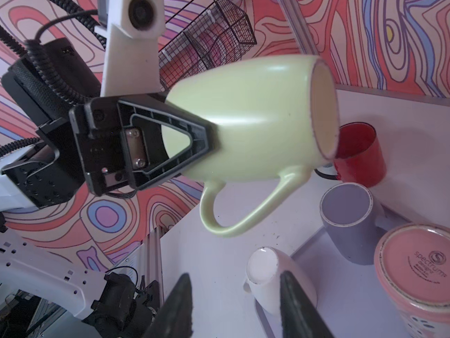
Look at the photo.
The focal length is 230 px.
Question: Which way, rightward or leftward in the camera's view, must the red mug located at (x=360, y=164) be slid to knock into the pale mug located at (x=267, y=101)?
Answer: leftward

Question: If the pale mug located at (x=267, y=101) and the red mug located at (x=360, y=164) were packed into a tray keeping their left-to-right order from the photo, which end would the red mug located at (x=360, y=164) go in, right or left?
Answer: right

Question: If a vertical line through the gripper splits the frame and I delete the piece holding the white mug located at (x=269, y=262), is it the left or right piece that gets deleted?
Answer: right

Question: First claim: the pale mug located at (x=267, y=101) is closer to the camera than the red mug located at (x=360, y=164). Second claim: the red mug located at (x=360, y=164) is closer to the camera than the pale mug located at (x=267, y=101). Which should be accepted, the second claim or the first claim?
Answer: the first claim

